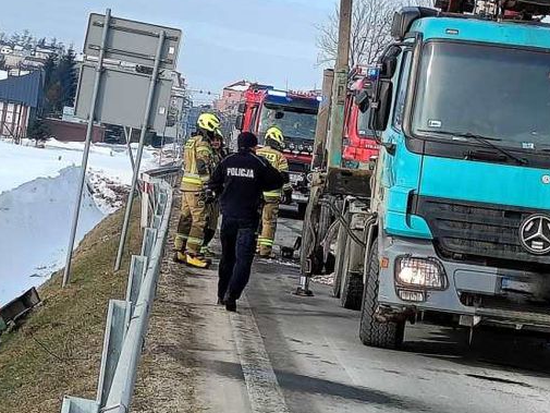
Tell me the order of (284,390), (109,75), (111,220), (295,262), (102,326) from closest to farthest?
1. (284,390)
2. (102,326)
3. (109,75)
4. (295,262)
5. (111,220)

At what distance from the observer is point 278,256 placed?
23.4m

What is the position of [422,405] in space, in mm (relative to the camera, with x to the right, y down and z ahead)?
(1094, 1490, 9798)

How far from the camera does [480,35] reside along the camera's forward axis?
36.6ft

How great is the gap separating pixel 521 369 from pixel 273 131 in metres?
6.81

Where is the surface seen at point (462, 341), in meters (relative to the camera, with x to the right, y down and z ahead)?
(2.02, 1.46, 14.19)

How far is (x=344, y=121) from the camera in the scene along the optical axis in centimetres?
1792

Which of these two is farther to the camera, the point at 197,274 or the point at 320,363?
the point at 197,274

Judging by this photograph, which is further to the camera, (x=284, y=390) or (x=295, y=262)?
(x=295, y=262)

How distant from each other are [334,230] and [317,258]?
205 cm

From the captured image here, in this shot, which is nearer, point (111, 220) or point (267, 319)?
point (267, 319)

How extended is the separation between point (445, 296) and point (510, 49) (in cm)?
216

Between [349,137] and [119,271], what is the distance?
3.73 meters

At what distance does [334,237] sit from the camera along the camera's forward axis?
54.4ft

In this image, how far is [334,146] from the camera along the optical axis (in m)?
17.5

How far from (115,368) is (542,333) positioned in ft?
22.0

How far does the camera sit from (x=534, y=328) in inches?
445

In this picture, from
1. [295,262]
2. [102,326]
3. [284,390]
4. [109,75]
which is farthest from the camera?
[295,262]

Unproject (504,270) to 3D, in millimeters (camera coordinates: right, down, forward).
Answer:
(1910, 535, 10977)

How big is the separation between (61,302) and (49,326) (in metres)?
1.78

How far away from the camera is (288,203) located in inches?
1184

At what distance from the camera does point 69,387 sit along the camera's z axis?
967 cm

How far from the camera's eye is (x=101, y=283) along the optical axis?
16478 mm
